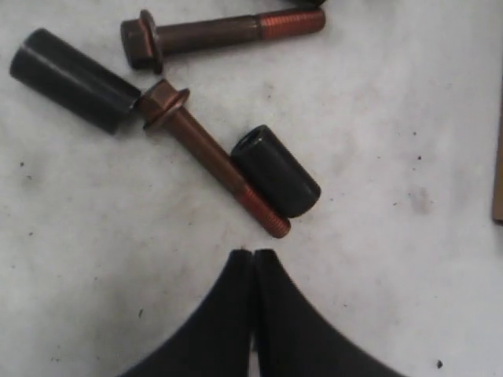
### Suppose a detector swapped the horizontal pixel positions of the short black metal sleeve at [48, 64] and the bare copper bolt at [147, 42], with x growing rightward. Would the x-value it gives the short black metal sleeve at [48, 64] be too large or too small? Return JSON.
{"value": "too large"}

### Which way, right or left, should the view swing so the shot moves off the bare copper bolt at [147, 42] and onto the short black metal sleeve at [48, 64]? Return JSON.
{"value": "left"}

